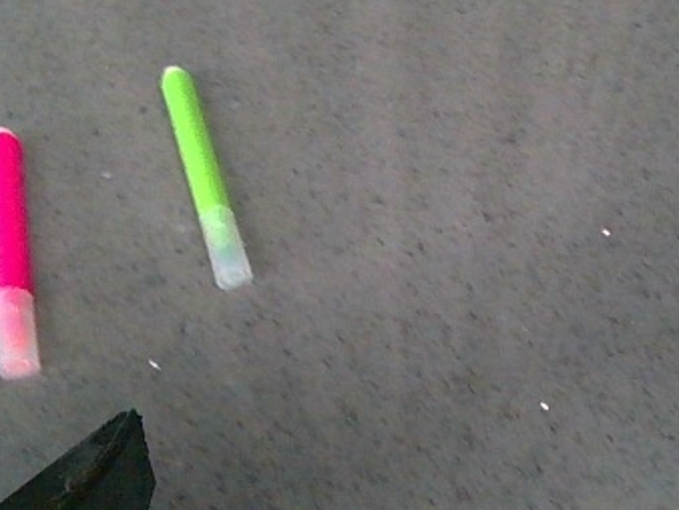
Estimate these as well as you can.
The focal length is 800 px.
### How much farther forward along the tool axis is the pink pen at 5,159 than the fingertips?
Roughly 0.269 m ahead of the tips.

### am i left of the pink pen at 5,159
no

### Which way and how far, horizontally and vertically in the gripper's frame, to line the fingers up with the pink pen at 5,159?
Move the gripper 0.192 m to the left and 0.077 m down.

